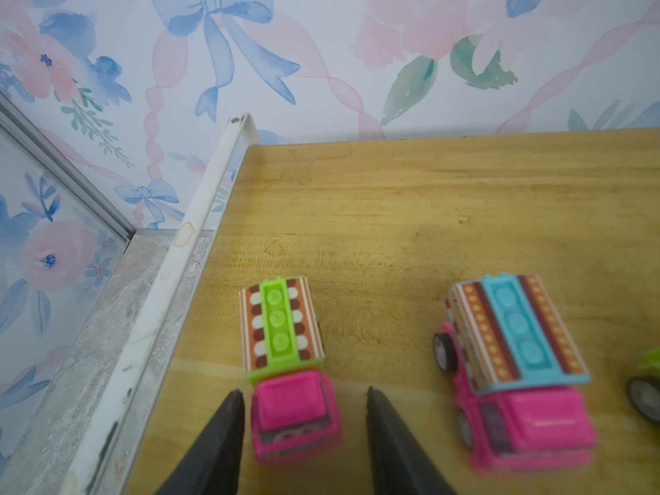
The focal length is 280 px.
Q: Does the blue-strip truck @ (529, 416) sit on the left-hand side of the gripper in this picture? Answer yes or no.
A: no
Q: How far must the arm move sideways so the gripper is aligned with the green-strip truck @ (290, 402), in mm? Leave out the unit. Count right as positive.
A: -3
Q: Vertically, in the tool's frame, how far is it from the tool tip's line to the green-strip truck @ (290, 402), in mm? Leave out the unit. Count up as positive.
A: +14
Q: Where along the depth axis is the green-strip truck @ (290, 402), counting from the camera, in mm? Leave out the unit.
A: 80
